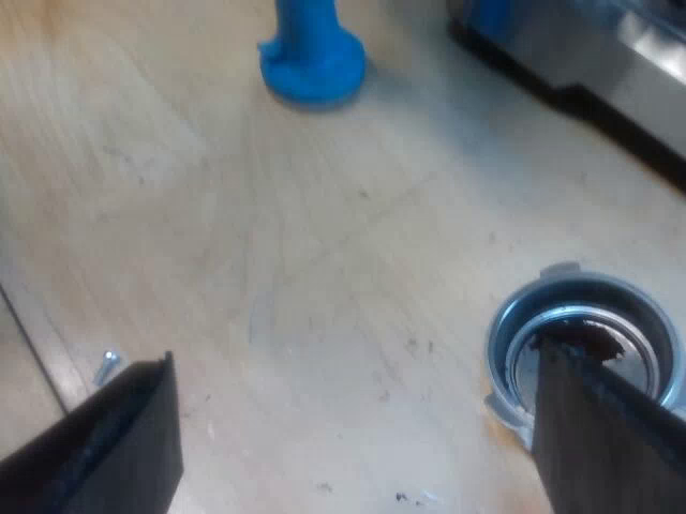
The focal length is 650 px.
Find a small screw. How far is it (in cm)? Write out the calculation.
Position in the image: (110, 359)
Edges: (94, 382), (115, 353)
Span in the image = √((115 − 94)² + (382 − 353)²) = 36 px
True span ≈ 1.3 cm
Depth = focal length × true span / span in the image = 650 × 1.3 / 36 = 23.5 cm
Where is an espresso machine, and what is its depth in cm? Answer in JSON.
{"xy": [617, 50], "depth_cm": 26.3}
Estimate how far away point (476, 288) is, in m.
0.265
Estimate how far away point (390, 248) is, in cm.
27.5
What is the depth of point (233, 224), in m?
0.285
